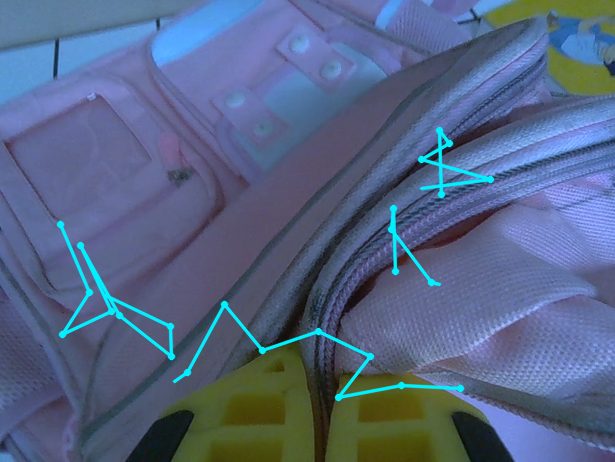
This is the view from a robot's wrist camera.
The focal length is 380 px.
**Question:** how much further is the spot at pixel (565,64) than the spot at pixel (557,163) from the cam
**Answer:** Approx. 22.4cm.

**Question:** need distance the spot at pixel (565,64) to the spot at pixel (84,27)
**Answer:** Approx. 44.0cm.

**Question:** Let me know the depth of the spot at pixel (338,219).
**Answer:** Approx. 8.7cm.

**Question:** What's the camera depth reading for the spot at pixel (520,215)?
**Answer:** Approx. 8.5cm.

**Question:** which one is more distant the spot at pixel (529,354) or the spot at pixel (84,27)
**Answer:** The spot at pixel (84,27).

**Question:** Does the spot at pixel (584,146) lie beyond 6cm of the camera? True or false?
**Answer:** True.

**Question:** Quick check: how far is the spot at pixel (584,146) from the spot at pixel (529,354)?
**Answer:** Approx. 4.9cm.

